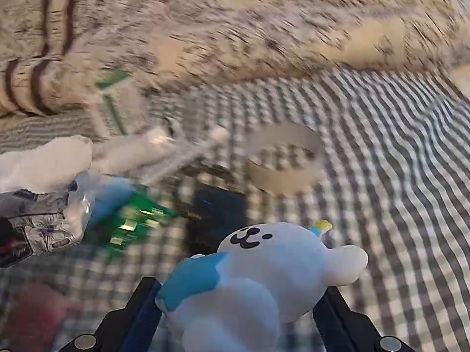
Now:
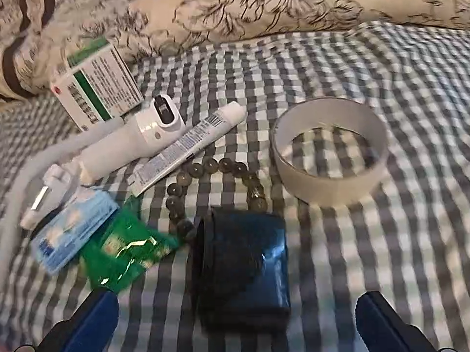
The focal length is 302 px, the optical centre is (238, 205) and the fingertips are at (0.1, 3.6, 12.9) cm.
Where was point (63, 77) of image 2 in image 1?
[93, 96]
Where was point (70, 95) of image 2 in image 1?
[98, 111]
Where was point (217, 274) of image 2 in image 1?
[200, 234]
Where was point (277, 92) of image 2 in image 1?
[252, 121]
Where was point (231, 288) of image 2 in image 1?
[209, 242]
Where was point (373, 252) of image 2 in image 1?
[309, 220]
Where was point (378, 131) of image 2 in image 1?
[320, 147]
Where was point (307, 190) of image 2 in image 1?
[266, 182]
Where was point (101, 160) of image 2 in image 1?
[119, 162]
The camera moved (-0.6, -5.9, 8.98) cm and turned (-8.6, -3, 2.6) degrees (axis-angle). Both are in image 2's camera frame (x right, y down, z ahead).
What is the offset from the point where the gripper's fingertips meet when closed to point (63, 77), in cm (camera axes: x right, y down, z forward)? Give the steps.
In image 1: (93, 96)
Lens distortion: too large to triangulate
Depth by eye ≈ 24.6 cm
Right of the camera ≈ -17.6 cm
Down from the camera ≈ -12.9 cm
Offset = (right, down, depth) - fingertips = (-17.6, -12.9, 24.6) - (0.1, 3.6, 12.9) = (-17.7, -16.5, 11.7) cm
Between the fingers? no
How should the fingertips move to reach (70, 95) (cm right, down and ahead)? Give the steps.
In image 1: (98, 111)
Lens distortion: too large to triangulate
Depth by eye ≈ 26.1 cm
Right of the camera ≈ -17.2 cm
Down from the camera ≈ -11.3 cm
Offset = (right, down, depth) - fingertips = (-17.2, -11.3, 26.1) - (0.1, 3.6, 12.9) = (-17.3, -14.9, 13.2) cm
Between the fingers? no
